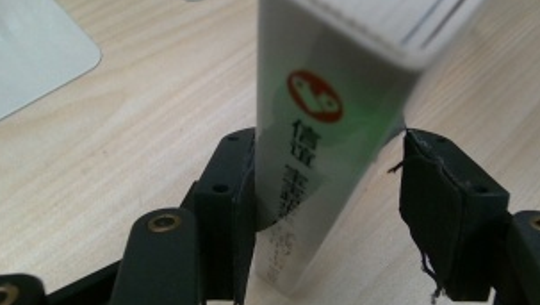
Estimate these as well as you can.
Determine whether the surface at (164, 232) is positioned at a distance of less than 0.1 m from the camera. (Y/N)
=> Y
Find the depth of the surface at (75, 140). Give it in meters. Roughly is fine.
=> 0.17 m
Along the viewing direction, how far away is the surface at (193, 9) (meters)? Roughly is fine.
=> 0.21 m
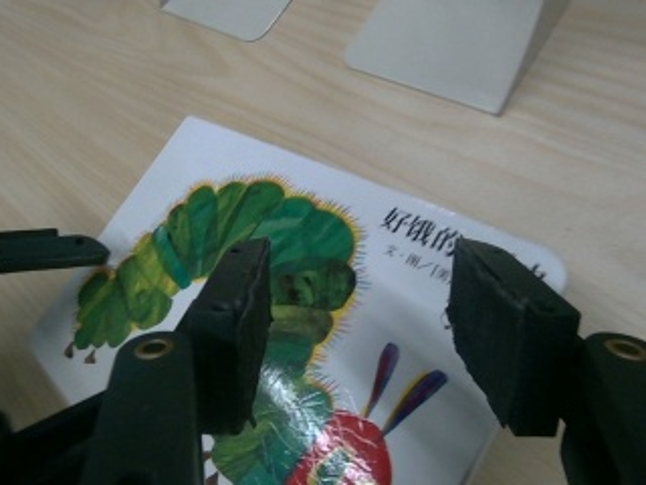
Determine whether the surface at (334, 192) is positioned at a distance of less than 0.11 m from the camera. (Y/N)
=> N
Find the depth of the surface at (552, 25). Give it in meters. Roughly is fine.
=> 0.18 m
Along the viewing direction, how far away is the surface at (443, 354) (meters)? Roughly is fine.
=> 0.16 m
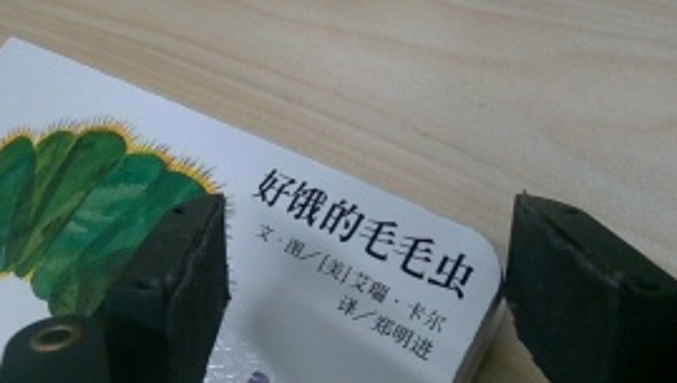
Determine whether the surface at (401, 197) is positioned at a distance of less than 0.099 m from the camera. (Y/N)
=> N
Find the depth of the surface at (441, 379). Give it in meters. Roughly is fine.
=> 0.10 m
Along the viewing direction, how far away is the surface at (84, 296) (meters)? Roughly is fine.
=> 0.13 m
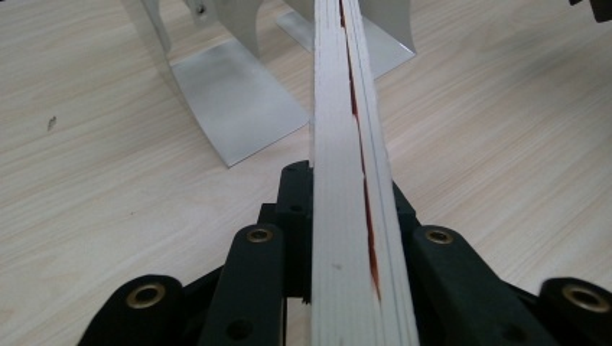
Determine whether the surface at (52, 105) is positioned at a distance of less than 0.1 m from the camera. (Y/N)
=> N
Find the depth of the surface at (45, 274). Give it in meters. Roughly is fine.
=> 0.21 m
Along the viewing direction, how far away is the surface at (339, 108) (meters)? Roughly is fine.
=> 0.09 m
